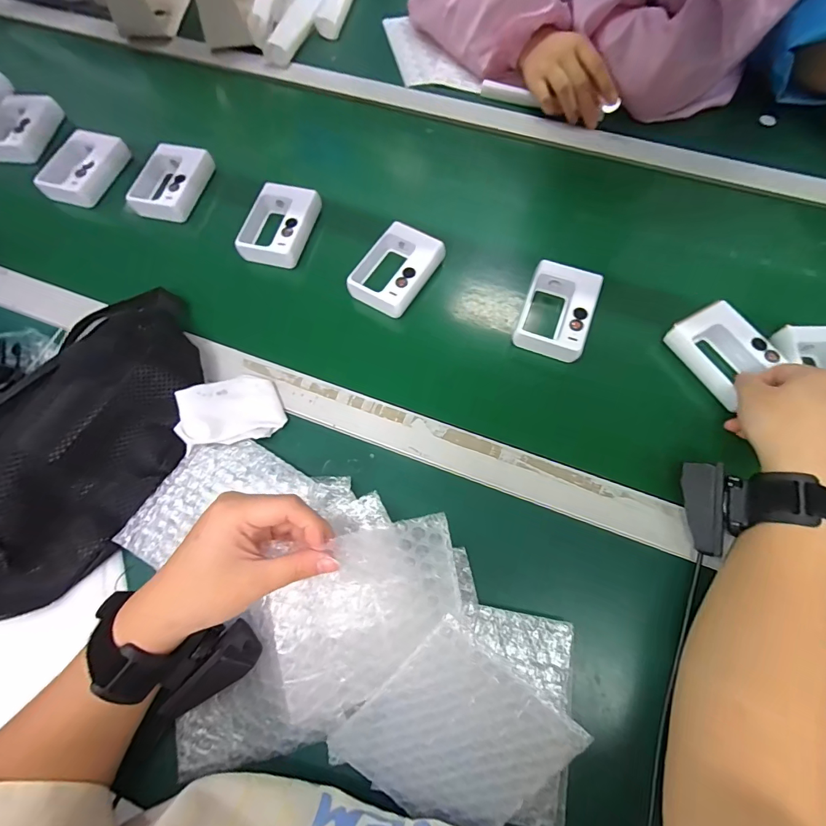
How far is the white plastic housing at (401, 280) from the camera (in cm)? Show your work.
Edge pixels: (423, 232), (368, 306)
Physical size ≈ 9.9 cm
Size in the image = sqrt((423 - 368)^2 + (306 - 232)^2) = 92 px
Focal length ≈ 400 px
Distance = focal length * physical size / size in the image = 400 * 9.9 / 92 = 43.0 cm
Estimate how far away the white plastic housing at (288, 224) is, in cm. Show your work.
Edge pixels: (295, 186), (260, 264)
Physical size ≈ 9.7 cm
Size in the image = sqrt((295 - 260)^2 + (264 - 186)^2) = 85 px
Distance = focal length * physical size / size in the image = 400 * 9.7 / 85 = 45.6 cm
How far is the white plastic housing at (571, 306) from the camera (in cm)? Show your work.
Edge pixels: (572, 267), (543, 356)
Physical size ≈ 9.4 cm
Size in the image = sqrt((572 - 543)^2 + (356 - 267)^2) = 94 px
Distance = focal length * physical size / size in the image = 400 * 9.4 / 94 = 40.0 cm
